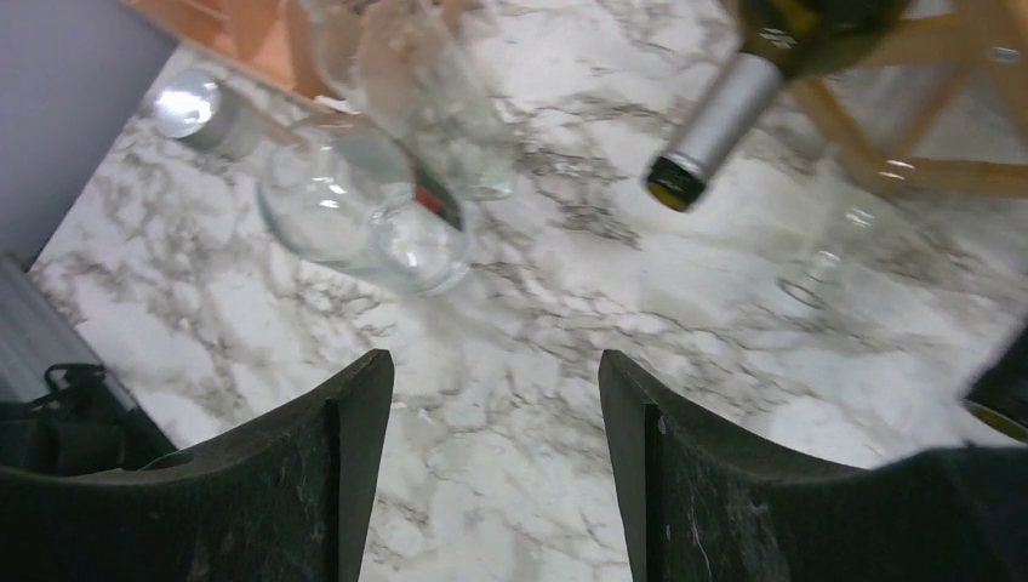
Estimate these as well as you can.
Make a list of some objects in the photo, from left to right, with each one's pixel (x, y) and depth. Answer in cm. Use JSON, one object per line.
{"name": "wooden wine rack", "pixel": [268, 40], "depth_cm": 49.7}
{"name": "clear glass bottle", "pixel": [336, 192], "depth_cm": 28.9}
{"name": "green wine bottle", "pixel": [783, 41], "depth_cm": 22.3}
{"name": "clear drinking glass", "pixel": [845, 238], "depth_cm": 35.0}
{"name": "clear wine glass", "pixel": [852, 230], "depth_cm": 35.0}
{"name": "wooden wine rack", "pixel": [989, 36], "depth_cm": 20.2}

